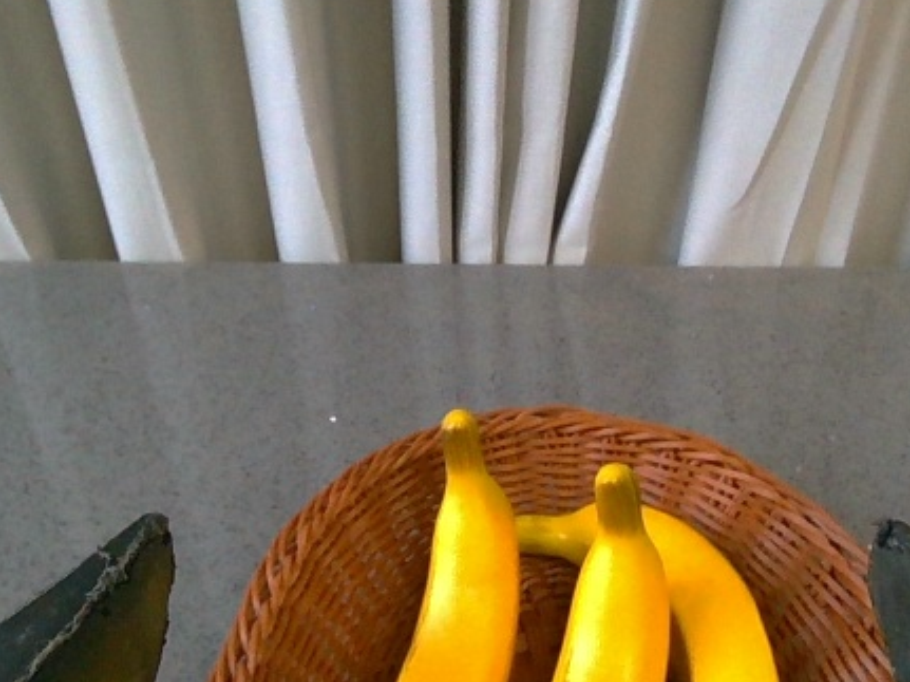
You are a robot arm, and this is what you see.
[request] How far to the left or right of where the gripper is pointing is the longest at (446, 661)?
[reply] 1.0 cm left.
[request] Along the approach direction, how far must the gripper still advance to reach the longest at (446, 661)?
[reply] 11.1 cm.
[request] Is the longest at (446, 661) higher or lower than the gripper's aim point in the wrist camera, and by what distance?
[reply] 15.4 cm down.
